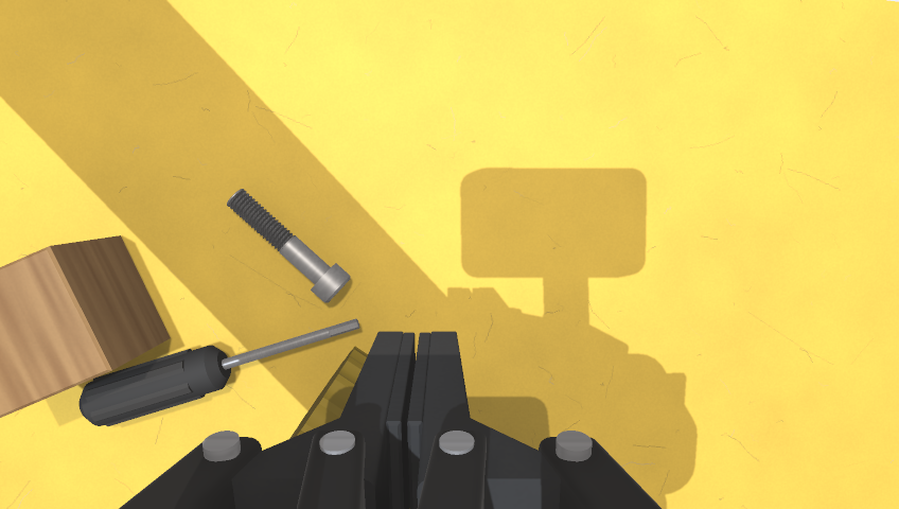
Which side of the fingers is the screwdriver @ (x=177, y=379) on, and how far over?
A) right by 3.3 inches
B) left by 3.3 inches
B
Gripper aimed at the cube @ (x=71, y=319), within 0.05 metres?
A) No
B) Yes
A
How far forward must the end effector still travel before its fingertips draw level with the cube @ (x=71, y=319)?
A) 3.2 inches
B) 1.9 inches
B
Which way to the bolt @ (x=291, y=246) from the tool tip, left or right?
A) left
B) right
A
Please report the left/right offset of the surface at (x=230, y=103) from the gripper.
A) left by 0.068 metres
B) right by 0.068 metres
A
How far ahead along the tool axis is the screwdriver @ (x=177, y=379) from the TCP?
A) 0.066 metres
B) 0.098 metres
A
